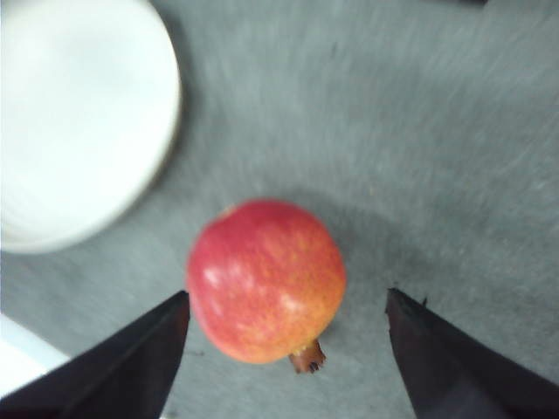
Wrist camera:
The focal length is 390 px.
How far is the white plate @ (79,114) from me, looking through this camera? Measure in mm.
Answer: 293
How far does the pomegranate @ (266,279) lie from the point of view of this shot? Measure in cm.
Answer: 16.3
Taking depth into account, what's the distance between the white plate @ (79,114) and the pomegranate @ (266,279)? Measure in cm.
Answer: 21.8
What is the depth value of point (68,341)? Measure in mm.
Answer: 261
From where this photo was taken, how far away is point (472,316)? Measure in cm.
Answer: 20.9
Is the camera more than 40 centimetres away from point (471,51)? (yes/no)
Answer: no
